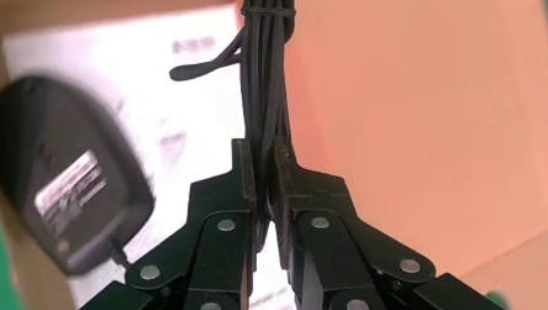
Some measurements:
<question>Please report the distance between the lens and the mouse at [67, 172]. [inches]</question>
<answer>10.1 inches</answer>
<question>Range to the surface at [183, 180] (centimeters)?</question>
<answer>31.6 centimeters</answer>
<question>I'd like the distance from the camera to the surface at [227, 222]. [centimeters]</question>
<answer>11.7 centimeters</answer>
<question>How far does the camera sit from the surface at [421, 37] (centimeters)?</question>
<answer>36.8 centimeters</answer>
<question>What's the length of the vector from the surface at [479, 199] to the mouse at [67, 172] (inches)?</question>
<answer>10.8 inches</answer>
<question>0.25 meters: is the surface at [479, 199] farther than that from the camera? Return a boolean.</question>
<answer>true</answer>
